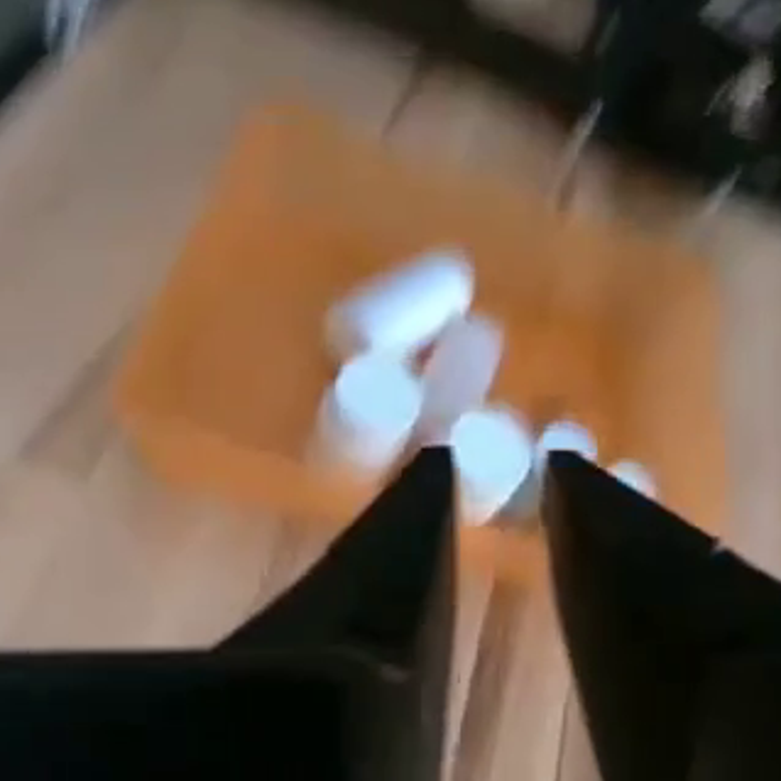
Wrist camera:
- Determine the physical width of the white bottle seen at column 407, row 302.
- 4.0 centimetres
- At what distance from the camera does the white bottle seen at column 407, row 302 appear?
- 37.7 centimetres
